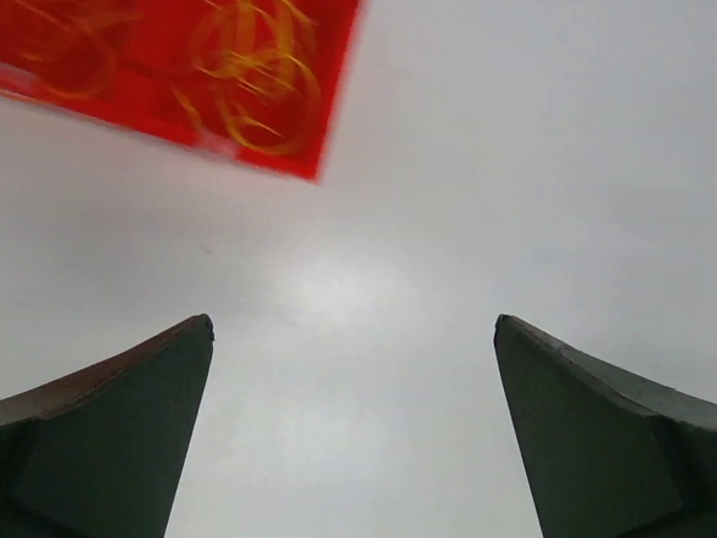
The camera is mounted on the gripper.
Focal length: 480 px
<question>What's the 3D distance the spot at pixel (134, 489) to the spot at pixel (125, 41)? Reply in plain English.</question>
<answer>About 26.6 centimeters.</answer>
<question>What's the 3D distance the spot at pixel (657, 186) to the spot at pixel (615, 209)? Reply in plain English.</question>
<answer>About 6.3 centimeters.</answer>
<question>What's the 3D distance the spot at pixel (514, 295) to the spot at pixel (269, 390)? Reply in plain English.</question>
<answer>About 24.0 centimeters.</answer>
